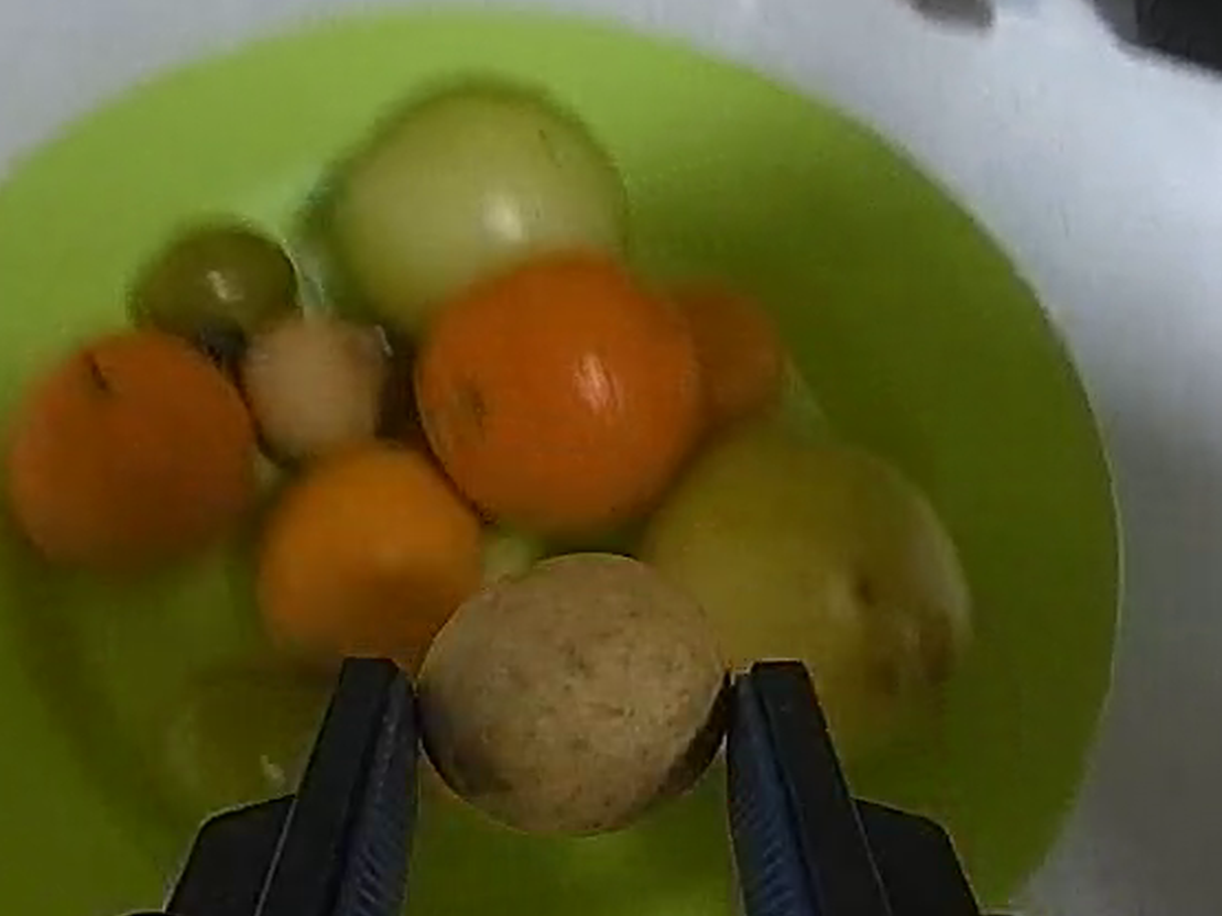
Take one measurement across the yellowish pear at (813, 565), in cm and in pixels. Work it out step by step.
Physical span ≈ 4.4 cm
Edge pixels: (692, 470), (950, 673)
Span in the image = √((950 − 692)² + (673 − 470)²) = 328 px
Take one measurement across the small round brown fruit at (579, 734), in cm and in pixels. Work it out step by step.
Physical span ≈ 2.5 cm
Edge pixels: (553, 561), (594, 833)
Span in the image = √((594 − 553)² + (833 − 561)²) = 275 px
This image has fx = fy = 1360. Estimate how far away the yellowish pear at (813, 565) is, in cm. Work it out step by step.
Distance = focal length × physical span / span in the image = 1360 × 4.4 / 328 = 18.2 cm
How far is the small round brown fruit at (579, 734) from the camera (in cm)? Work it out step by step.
Distance = focal length × physical span / span in the image = 1360 × 2.5 / 275 = 12.4 cm
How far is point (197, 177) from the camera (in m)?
0.260
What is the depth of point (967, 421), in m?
0.231
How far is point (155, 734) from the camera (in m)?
0.198
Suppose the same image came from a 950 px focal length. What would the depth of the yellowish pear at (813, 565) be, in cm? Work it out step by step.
Distance = focal length × physical span / span in the image = 950 × 4.4 / 328 = 12.7 cm
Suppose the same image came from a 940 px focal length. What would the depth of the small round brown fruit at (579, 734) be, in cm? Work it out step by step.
Distance = focal length × physical span / span in the image = 940 × 2.5 / 275 = 8.5 cm
